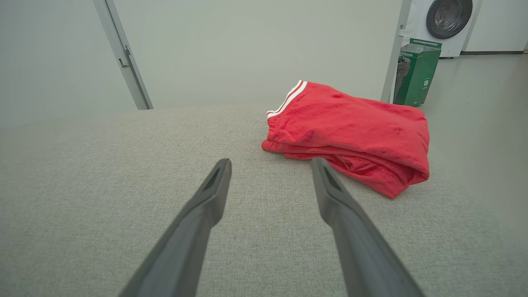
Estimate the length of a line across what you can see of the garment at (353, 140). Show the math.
True span: about 18.7 cm
Endpoints: (268, 119), (427, 159)
Apparent span = sqrt((427 - 268)^2 + (159 - 119)^2) = 164 px
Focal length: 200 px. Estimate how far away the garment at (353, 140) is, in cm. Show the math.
Depth = focal length * true span / apparent span = 200 * 18.7 / 164 = 22.8 cm
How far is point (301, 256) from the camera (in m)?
0.188
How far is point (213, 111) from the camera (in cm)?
42.5
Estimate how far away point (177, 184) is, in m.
0.257
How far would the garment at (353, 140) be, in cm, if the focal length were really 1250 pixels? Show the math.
Depth = focal length * true span / apparent span = 1250 * 18.7 / 164 = 142.5 cm
